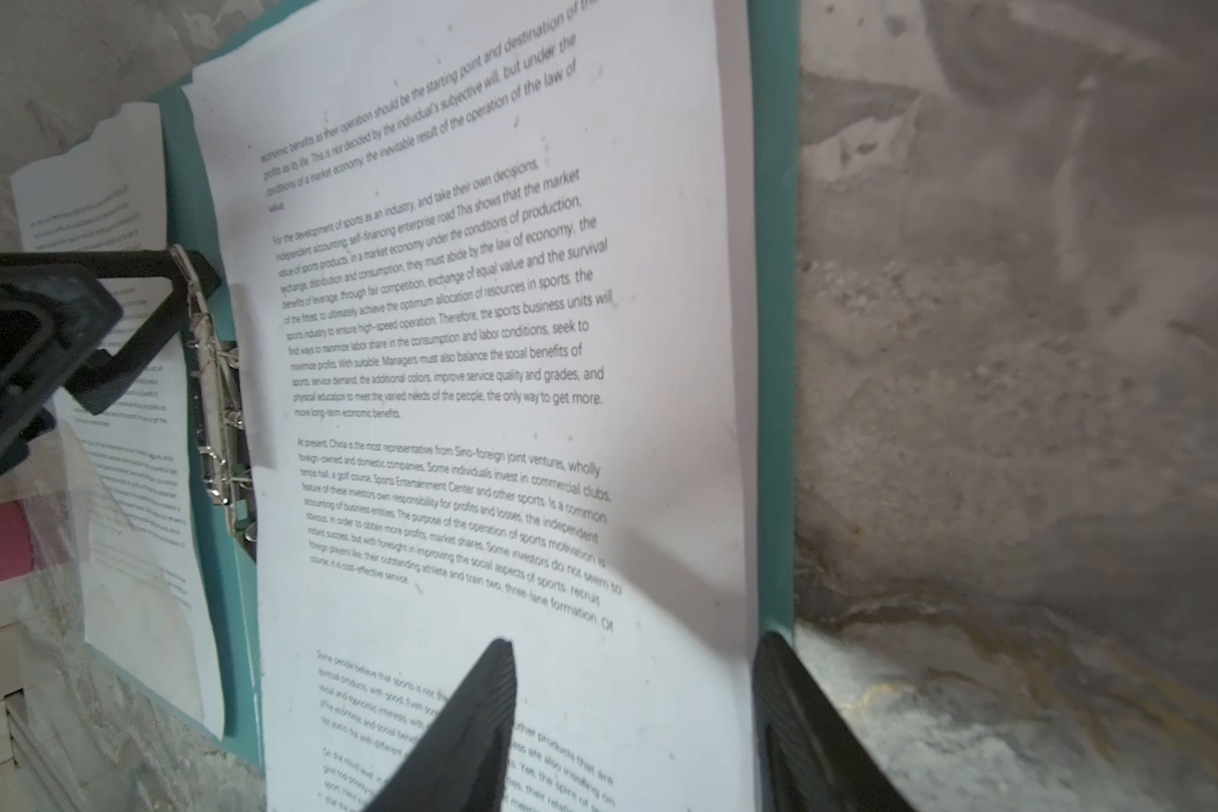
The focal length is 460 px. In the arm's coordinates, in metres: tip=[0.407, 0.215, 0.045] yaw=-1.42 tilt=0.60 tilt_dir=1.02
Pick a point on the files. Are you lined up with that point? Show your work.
Files: pixel (462, 320)
Where the gripper would land if it went straight down: (663, 608)
Offset right in the picture: about -0.061 m
Offset up in the picture: about 0.068 m
Picture right, in the arm's axes = (cos(yaw), sin(yaw)) = (cos(-1.42), sin(-1.42)) = (0.150, -0.989)
Picture up, in the arm's axes = (-sin(yaw), cos(yaw)) = (0.989, 0.150)
Move = offset right * picture right + offset up * picture up = -0.061 * (0.150, -0.989) + 0.068 * (0.989, 0.150) = (0.058, 0.071) m
Goal = tip + move = (0.407, 0.215) + (0.058, 0.071) = (0.465, 0.286) m
Distance to move = sqrt(0.058^2 + 0.071^2) = 0.092 m
Lined up (within 0.02 m)? 0.092 >= 0.02, so no
